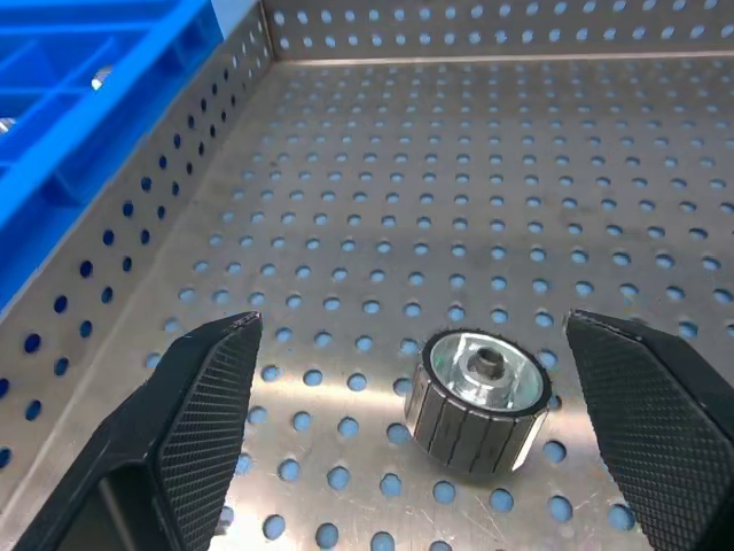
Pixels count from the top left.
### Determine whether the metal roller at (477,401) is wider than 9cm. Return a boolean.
false

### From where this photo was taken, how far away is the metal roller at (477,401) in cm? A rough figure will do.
15cm or so.

